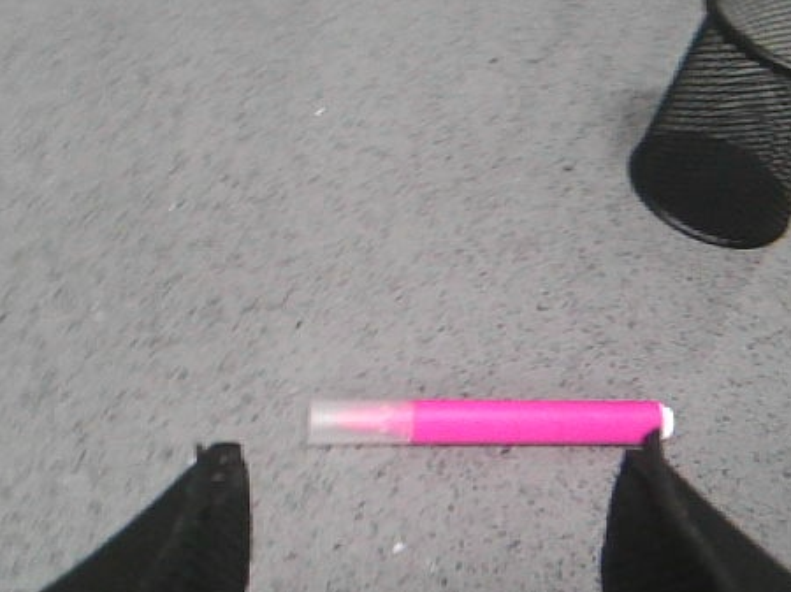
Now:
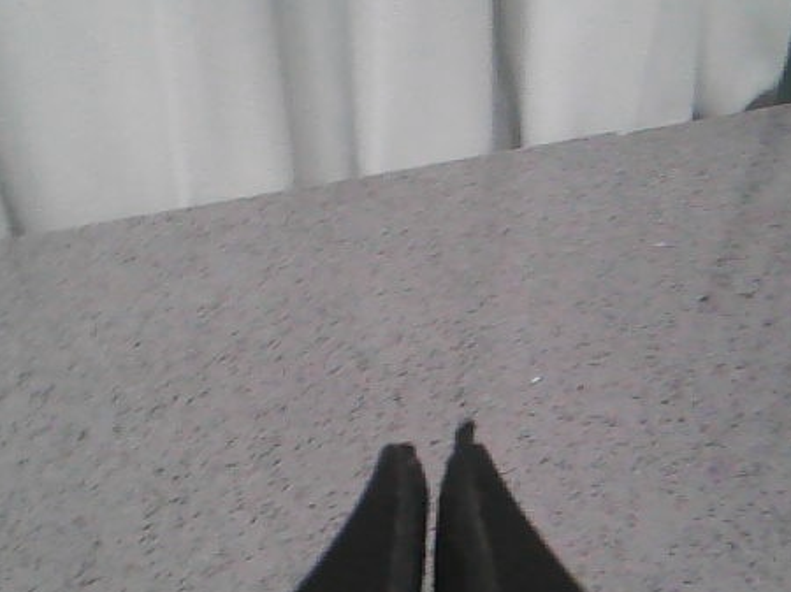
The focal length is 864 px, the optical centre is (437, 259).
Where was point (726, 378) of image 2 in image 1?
[498, 128]
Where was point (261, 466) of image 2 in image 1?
[24, 158]
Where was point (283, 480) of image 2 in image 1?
[47, 173]
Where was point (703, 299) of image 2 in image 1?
[493, 60]
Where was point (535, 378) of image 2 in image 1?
[319, 110]
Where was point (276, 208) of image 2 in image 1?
out of view
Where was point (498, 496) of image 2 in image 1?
on the gripper
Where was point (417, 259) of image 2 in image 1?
out of view
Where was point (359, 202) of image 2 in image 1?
out of view
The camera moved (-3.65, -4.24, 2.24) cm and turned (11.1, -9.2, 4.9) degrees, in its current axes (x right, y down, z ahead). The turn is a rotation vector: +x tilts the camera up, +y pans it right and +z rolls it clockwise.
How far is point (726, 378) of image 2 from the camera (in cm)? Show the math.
Match in image 1: (498, 128)
Lens distortion: small
With the camera's turn undone = (498, 128) rotated by (-11.1, 9.2, -4.9) degrees = (635, 285)
Disparity in y = 285 − 378 = -93 px
Pixels from centre = 285 − 259 = 26 px
Depth = (focal length × move down − pixels from centre × move ahead) / disparity = (864 × (-4.24) − 26 × 2.24) / (-93) = (-3663.36 − 58.24) / (-93) = -3721.6 / (-93) = 40.0 cm
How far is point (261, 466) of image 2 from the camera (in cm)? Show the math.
Match in image 1: (24, 158)
Lens distortion: small
With the camera's turn undone = (24, 158) rotated by (-11.1, 9.2, -4.9) degrees = (184, 355)
Disparity in y = 355 − 466 = -111 px
Pixels from centre = 355 − 259 = 96 px
Depth = (focal length × move down − pixels from centre × move ahead) / disparity = (864 × (-4.24) − 96 × 2.24) / (-111) = (-3663.36 − 215.04) / (-111) = -3878.4 / (-111) = 34.9 cm
